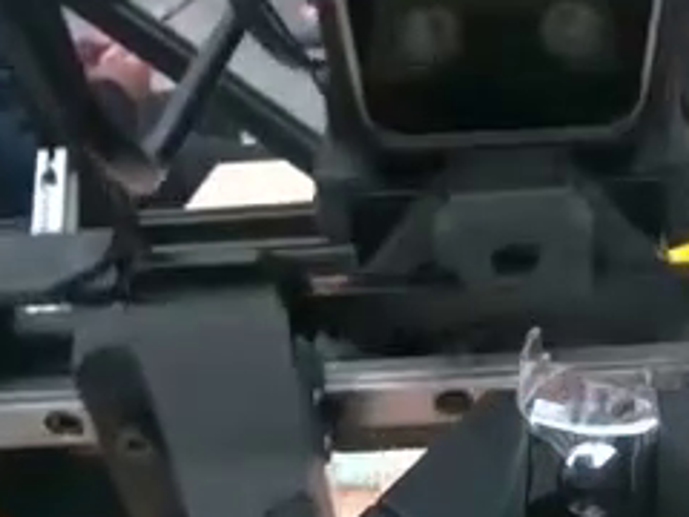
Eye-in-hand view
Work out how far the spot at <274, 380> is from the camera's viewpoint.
12.9 cm or so.
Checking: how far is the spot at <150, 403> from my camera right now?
I'd estimate 13.4 cm.
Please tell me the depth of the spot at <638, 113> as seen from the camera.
13.9 cm, roughly.
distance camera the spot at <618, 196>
14.5 cm, roughly.
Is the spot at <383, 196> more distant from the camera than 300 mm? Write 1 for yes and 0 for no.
0
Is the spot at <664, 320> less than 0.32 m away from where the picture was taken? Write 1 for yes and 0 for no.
1
